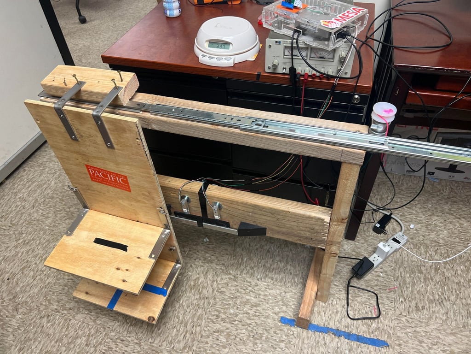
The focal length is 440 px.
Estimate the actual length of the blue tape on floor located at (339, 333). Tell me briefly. Maybe 1.3 ft.
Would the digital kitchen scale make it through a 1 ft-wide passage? Yes
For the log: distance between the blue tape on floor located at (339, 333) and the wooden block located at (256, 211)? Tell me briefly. The distance is about 1.8 ft.
